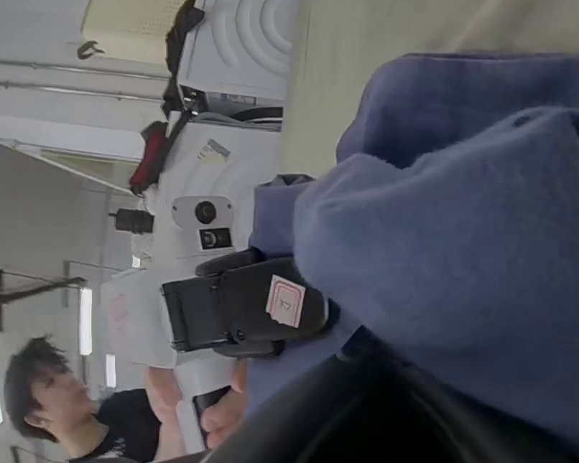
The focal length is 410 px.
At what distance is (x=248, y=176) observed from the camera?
1.185m

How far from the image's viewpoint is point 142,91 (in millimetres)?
2064

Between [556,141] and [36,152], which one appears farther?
[36,152]

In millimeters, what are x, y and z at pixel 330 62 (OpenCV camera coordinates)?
(39, -177, 404)

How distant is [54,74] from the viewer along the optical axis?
79.32 inches

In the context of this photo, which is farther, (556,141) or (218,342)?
(218,342)

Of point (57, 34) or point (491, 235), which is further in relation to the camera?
point (57, 34)

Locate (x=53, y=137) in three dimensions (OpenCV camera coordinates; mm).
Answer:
(-1405, -468, 2139)

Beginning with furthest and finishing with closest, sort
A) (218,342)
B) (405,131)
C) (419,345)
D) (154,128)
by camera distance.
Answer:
(154,128)
(218,342)
(405,131)
(419,345)

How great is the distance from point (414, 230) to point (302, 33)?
84.4 centimetres

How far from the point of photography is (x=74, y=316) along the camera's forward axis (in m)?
3.537

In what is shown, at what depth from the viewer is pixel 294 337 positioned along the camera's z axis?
0.561ft

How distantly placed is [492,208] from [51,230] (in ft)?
13.563

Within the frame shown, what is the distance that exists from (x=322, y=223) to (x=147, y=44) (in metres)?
1.617

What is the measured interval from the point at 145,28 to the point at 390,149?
1.588 m

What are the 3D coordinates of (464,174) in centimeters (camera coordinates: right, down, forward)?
(2.8, -0.9, 6.2)

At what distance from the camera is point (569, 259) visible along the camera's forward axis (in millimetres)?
55

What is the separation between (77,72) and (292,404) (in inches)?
96.89

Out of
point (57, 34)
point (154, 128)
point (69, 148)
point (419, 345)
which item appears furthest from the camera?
point (69, 148)

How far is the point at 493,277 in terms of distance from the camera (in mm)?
61

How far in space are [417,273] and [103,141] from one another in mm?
2488

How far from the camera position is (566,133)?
0.177 ft

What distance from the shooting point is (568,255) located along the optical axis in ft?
0.181
